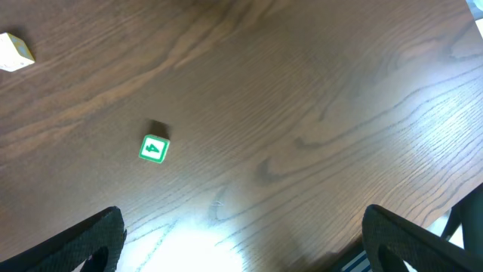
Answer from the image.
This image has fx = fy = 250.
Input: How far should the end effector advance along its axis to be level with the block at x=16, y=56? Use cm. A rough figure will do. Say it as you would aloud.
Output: twenty-two centimetres
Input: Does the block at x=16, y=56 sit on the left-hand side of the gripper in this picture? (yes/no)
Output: yes
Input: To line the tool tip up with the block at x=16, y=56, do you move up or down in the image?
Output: up
